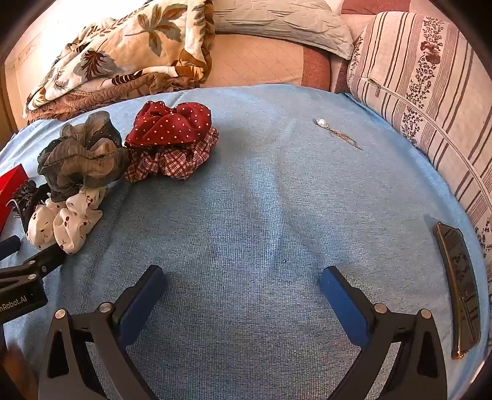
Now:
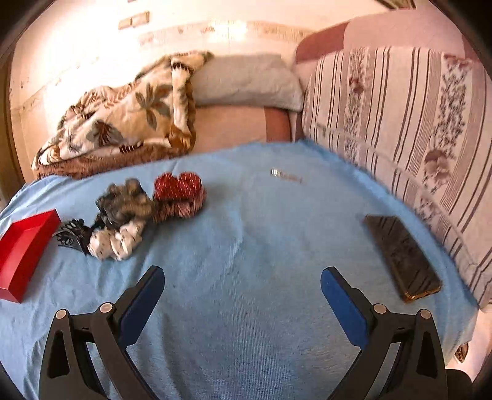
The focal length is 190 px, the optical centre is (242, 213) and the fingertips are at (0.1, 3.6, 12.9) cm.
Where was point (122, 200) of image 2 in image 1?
[64, 153]
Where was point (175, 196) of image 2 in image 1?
[162, 139]
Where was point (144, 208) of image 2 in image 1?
[100, 163]
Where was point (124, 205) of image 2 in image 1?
[66, 162]
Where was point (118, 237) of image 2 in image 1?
[62, 216]
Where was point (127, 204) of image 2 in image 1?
[71, 159]
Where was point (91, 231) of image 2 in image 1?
[36, 203]
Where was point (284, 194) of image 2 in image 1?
[336, 158]
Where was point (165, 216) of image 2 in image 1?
[144, 173]
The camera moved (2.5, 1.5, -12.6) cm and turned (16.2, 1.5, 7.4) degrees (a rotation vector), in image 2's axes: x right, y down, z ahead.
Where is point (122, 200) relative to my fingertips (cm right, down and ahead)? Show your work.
Match in image 1: (64, 153)
Lens distortion: too large to triangulate
Estimated depth ≈ 21.4 cm
Right of the camera ≈ -15.9 cm
Down from the camera ≈ -1.8 cm
Offset = (right, down, depth) − fingertips = (-15.9, -1.8, 21.4) − (0.1, 3.6, 12.9) = (-16.0, -5.4, 8.5) cm
Would closing now pinch that exact spot? no
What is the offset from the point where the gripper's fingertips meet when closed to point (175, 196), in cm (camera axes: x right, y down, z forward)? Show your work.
Match in image 1: (162, 139)
Lens distortion: too large to triangulate
Estimated depth ≈ 26.7 cm
Right of the camera ≈ -9.9 cm
Down from the camera ≈ -2.5 cm
Offset = (right, down, depth) − fingertips = (-9.9, -2.5, 26.7) − (0.1, 3.6, 12.9) = (-10.0, -6.1, 13.8) cm
Would closing now pinch that exact spot? no
